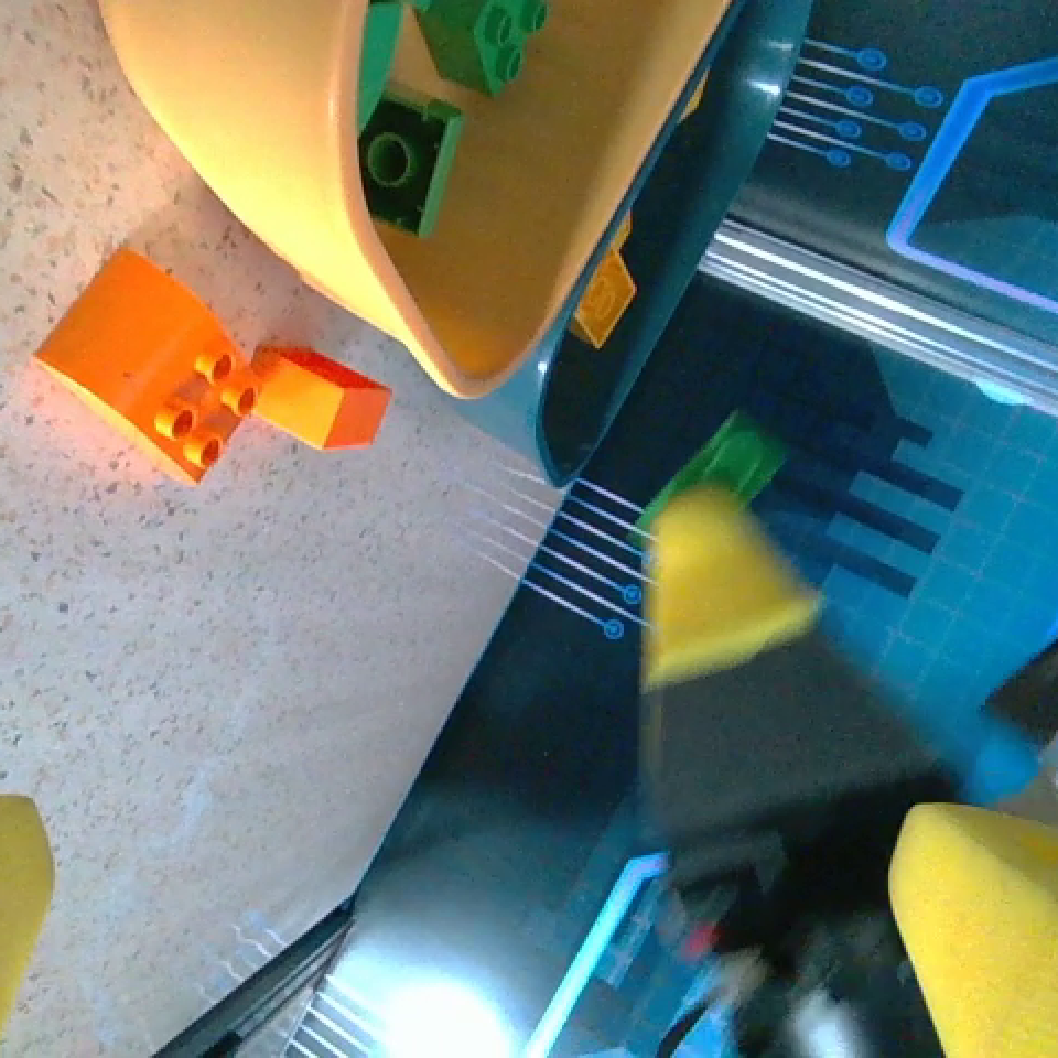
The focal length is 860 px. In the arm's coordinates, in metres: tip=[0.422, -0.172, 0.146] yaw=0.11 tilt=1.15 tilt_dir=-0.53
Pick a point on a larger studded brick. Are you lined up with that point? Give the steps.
Larger studded brick: pixel (162, 386)
Going straight down, the gripper lands: left of the image
Error right in the image: about 0.059 m
Error up in the image: about -0.053 m
Image right, in the arm's axes = (cos(yaw), sin(yaw)) = (cos(0.11), sin(0.11)) = (0.994, 0.110)
Image up, in the arm's axes = (-sin(yaw), cos(yaw)) = (-0.110, 0.994)
Move = error right * image right + error up * image up = 0.059 * (0.994, 0.110) + (-0.053) * (-0.110, 0.994) = (0.064, -0.046) m
New position = tip + move = (0.422, -0.172) + (0.064, -0.046) = (0.486, -0.218) m
Distance to move = sqrt(0.064^2 + (-0.046)^2) = 0.079 m
Lined up (within 0.02 m)? 0.079 >= 0.02, so no
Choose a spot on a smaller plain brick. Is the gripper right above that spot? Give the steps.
Smaller plain brick: pixel (318, 397)
Going straight down, the gripper lands: left of the image
Error right in the image: about 0.098 m
Error up in the image: about -0.095 m
Image right, in the arm's axes = (cos(yaw), sin(yaw)) = (cos(0.11), sin(0.11)) = (0.994, 0.110)
Image up, in the arm's axes = (-sin(yaw), cos(yaw)) = (-0.110, 0.994)
Move = error right * image right + error up * image up = 0.098 * (0.994, 0.110) + (-0.095) * (-0.110, 0.994) = (0.108, -0.084) m
New position = tip + move = (0.422, -0.172) + (0.108, -0.084) = (0.530, -0.256) m
Distance to move = sqrt(0.108^2 + (-0.084)^2) = 0.137 m
Lined up (within 0.02 m)? 0.137 >= 0.02, so no
